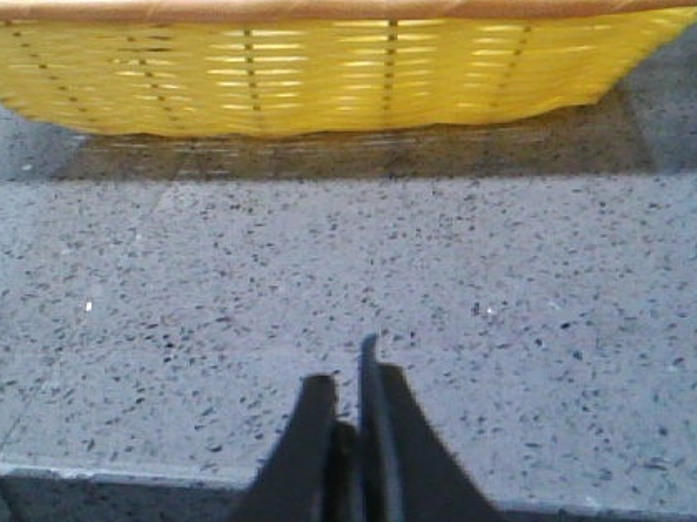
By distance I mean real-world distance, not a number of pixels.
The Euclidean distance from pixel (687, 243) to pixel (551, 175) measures 5.3 centimetres.
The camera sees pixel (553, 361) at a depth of 20.9 centimetres.
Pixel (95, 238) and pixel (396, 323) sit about 11.0 centimetres from each other.
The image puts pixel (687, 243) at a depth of 24.3 centimetres.
